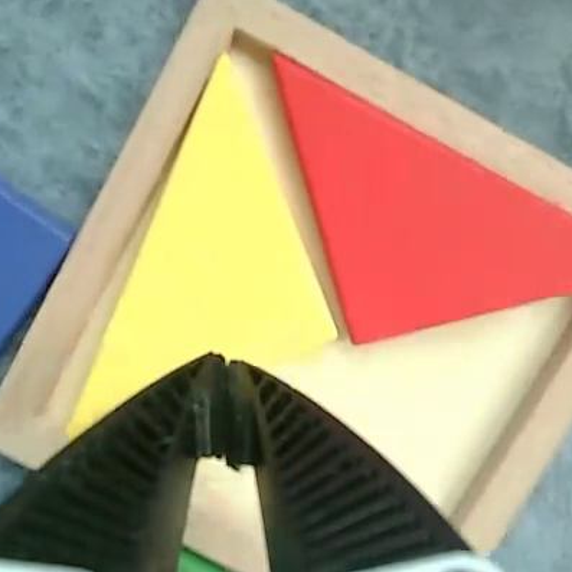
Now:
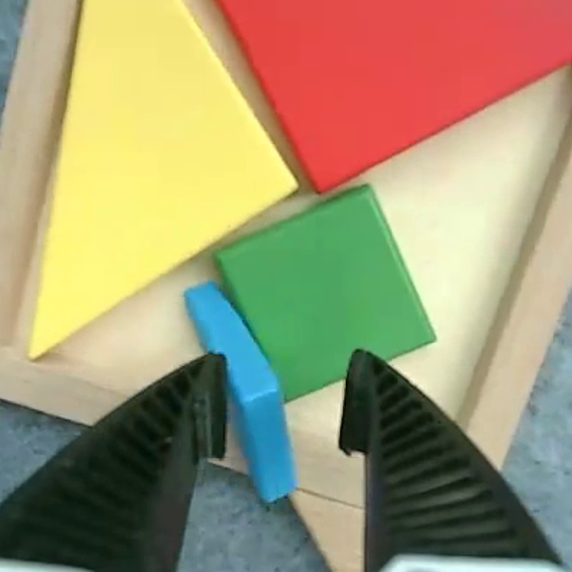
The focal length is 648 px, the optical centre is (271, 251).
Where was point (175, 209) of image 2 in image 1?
[222, 332]
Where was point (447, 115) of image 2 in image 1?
[473, 302]
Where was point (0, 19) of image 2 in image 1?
[97, 130]
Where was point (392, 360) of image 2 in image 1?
hidden
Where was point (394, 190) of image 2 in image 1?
[413, 349]
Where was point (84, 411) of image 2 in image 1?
hidden
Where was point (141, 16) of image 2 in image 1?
[232, 163]
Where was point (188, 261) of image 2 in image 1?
hidden
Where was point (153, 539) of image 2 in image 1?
on the gripper
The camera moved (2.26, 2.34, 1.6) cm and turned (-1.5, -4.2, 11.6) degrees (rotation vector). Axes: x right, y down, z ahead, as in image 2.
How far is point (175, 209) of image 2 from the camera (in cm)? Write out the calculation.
In image 1: (222, 332)
Lens distortion: small
With the camera's turn undone = (222, 332) rotated by (1.5, 4.2, -11.6) degrees = (285, 318)
Disparity in x = 285 - 175 = 110 px
Pixels from centre = 285 - 271 = 14 px
Depth = (focal length * move right - pixels from centre * move ahead) / disparity = (648 * 2.26 - 14 * 1.6) / 110 = (1464.48 - 22.4) / 110 = 1442.08 / 110 = 13.1 cm
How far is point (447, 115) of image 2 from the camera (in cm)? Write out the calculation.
In image 1: (473, 302)
Lens distortion: small
With the camera's turn undone = (473, 302) rotated by (1.5, 4.2, -11.6) degrees = (531, 239)
Disparity in y = 239 - 115 = 124 px
Pixels from centre = 239 - 251 = -12 px
Depth = (focal length * move down - pixels from centre * move ahead) / disparity = (648 * 2.34 - (-12) * 1.6) / 124 = (1516.32 - (-19.2)) / 124 = 1535.52 / 124 = 12.4 cm
